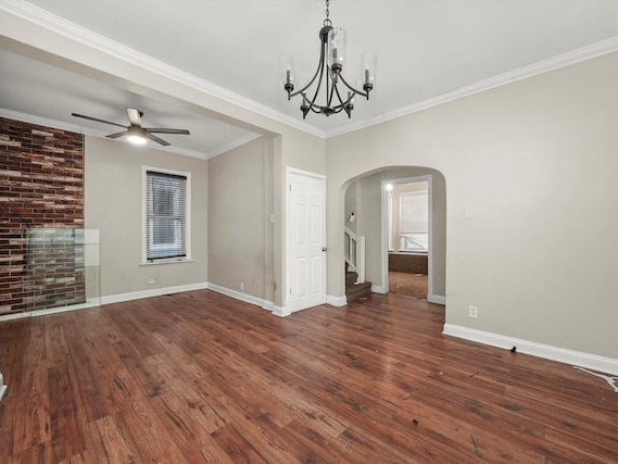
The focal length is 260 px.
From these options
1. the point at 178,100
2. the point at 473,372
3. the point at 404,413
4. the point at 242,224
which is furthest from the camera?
the point at 242,224

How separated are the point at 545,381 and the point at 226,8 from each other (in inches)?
156

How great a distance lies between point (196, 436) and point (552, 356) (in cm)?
323

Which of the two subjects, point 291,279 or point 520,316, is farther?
point 291,279

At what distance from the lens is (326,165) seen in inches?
181

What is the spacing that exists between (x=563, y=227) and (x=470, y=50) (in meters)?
1.91

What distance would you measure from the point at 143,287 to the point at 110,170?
219cm

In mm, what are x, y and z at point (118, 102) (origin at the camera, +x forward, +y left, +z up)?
(3512, 2530, 1718)

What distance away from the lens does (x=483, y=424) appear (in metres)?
1.72

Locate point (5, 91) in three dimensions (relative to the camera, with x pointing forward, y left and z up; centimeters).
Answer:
(324, 372, 172)

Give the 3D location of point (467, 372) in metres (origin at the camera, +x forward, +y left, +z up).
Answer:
(2.36, -1.42, -1.26)

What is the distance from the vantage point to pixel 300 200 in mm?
4168

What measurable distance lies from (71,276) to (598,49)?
279 inches

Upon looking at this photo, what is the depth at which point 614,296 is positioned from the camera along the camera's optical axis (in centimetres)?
234

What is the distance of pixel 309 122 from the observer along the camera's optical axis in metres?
4.11

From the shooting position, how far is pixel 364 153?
13.3 feet

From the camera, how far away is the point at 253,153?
4673mm

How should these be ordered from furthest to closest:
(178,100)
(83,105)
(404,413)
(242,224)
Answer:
(242,224)
(83,105)
(178,100)
(404,413)

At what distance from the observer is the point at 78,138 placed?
171 inches

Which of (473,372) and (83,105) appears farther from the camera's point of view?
(83,105)

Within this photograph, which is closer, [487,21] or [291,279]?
[487,21]

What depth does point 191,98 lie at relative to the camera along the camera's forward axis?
115 inches

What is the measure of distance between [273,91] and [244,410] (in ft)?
10.7
